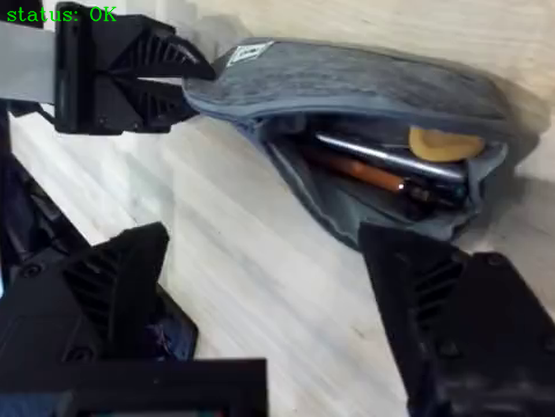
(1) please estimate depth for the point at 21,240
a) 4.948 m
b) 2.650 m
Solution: b) 2.650 m
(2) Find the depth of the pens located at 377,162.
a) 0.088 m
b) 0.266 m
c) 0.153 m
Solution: b) 0.266 m
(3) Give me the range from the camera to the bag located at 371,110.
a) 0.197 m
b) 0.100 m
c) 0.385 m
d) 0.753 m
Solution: a) 0.197 m
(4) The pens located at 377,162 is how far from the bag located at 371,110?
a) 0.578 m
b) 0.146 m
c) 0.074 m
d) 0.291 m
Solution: c) 0.074 m
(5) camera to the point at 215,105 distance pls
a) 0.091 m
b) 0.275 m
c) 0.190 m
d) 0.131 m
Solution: b) 0.275 m
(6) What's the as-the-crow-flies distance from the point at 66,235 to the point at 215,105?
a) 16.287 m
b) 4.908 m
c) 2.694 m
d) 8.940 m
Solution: c) 2.694 m
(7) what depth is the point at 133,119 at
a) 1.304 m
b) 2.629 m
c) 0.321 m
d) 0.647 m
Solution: c) 0.321 m
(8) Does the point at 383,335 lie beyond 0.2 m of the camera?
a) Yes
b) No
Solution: a) Yes
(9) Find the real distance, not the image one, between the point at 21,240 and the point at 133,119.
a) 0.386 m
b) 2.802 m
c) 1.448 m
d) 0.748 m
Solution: b) 2.802 m
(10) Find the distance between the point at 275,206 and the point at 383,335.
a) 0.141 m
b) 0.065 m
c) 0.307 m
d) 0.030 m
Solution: a) 0.141 m
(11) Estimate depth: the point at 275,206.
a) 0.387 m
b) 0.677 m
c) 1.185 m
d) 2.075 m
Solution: a) 0.387 m
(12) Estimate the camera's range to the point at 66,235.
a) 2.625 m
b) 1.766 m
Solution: a) 2.625 m
